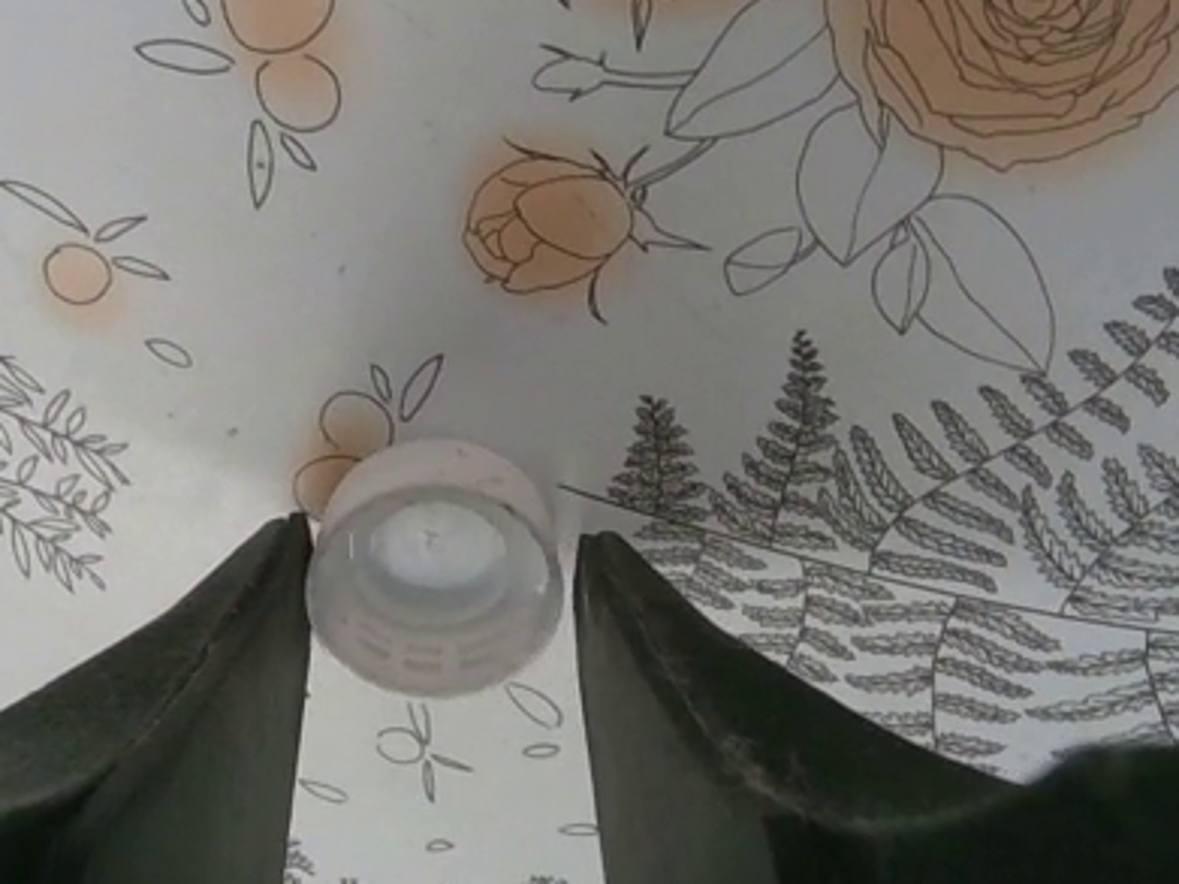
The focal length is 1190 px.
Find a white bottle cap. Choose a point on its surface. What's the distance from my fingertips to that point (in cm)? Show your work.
Where the fingertips would meet: pixel (441, 549), depth ~ 14.9 cm
White bottle cap: pixel (432, 574), depth ~ 13.8 cm
Forward = object depth - fingertip depth = 13.8 - 14.9 = -1.1 cm
Right of the fingertips ~ -0.1 cm
Down from the fingertips ~ 0.1 cm
Straight-line distance = sqrt(forward**2 + right**2 + down**2) = sqrt((-1.1)**2 + (-0.1)**2 + 0.1**2) = 1.1 cm
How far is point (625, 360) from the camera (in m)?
0.143
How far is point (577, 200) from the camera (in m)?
0.136
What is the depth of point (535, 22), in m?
0.129
